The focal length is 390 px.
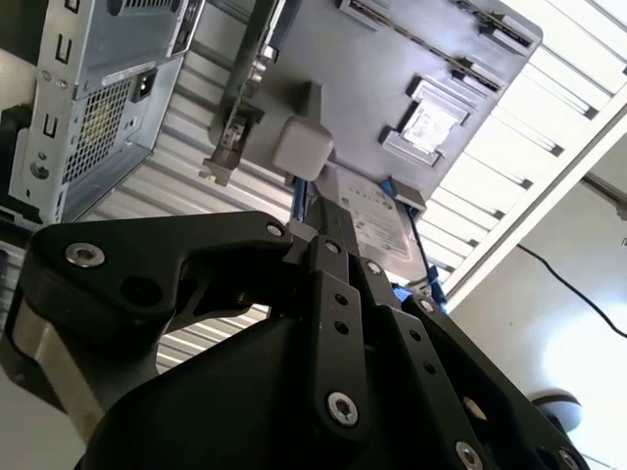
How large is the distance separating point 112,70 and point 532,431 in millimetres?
229

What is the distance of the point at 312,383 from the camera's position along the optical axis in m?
0.064

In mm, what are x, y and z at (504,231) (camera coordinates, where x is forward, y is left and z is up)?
(408, -203, 3)

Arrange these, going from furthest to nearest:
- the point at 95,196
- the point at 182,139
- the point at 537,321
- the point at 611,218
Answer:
the point at 537,321 > the point at 611,218 > the point at 182,139 > the point at 95,196

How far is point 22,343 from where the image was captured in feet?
0.243

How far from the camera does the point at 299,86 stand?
1.076ft

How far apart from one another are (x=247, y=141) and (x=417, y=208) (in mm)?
161

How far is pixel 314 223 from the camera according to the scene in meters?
0.144

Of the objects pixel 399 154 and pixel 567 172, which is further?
pixel 567 172

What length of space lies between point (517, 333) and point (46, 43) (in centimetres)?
179.9

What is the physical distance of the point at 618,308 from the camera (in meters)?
1.411

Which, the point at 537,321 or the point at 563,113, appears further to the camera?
the point at 537,321

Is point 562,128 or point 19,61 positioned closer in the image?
point 19,61

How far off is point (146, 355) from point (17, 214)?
197 millimetres

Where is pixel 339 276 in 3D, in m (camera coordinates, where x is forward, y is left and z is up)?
(0.105, -0.007, -0.011)

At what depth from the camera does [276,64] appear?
0.319 m

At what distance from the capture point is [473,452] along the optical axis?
2.52 inches

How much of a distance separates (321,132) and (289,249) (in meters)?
0.120

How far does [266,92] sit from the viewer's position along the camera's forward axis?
1.087 feet

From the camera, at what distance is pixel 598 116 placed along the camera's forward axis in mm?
344

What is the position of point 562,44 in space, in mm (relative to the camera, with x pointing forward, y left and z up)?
(314, -205, 155)

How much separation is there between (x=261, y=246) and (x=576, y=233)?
58.95 inches

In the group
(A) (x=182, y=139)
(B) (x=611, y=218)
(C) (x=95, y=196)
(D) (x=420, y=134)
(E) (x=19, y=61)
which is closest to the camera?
(E) (x=19, y=61)
